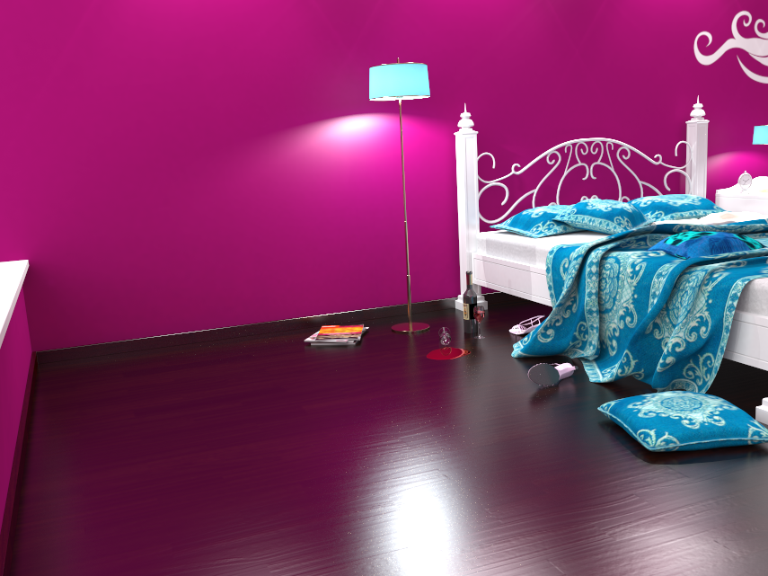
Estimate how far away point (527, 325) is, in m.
3.834
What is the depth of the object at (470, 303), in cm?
397.9
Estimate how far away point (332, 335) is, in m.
4.027
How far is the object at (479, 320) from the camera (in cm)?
386.7
